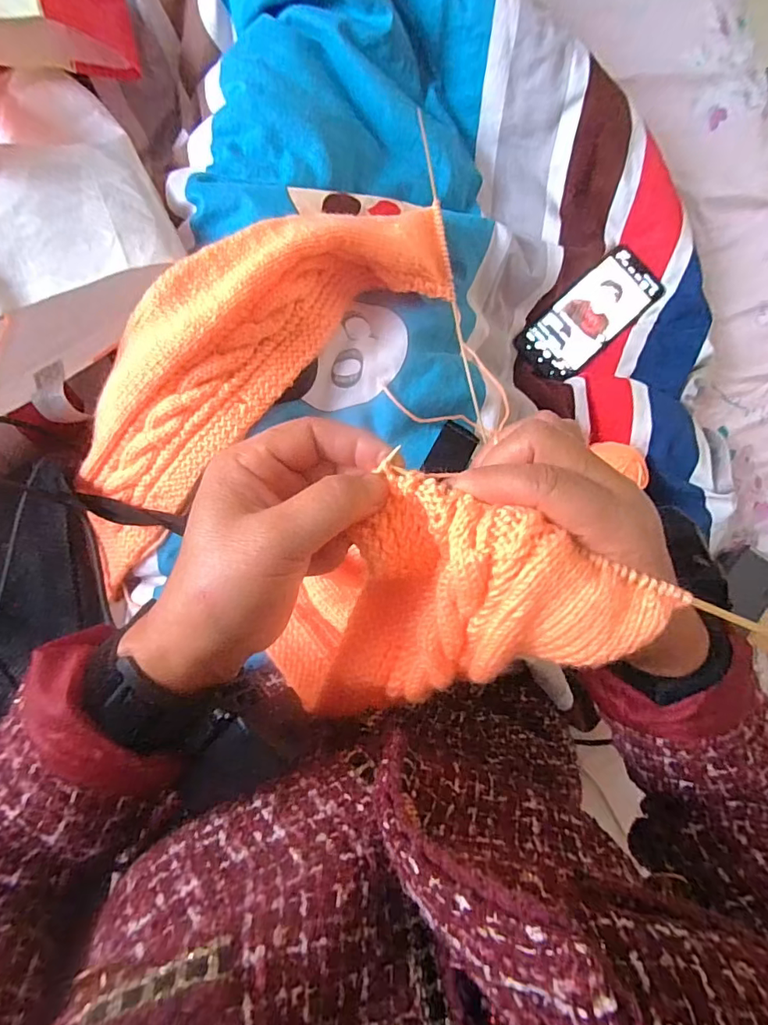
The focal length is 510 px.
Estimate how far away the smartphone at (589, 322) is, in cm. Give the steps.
Edges: (531, 369), (644, 266)
True size parallel to the image plane ≈ 16.2 cm
Apparent size = √((644 − 531)² + (369 − 266)²) = 153 px
Depth = focal length × true size / apparent size = 510 × 16.2 / 153 = 54.0 cm
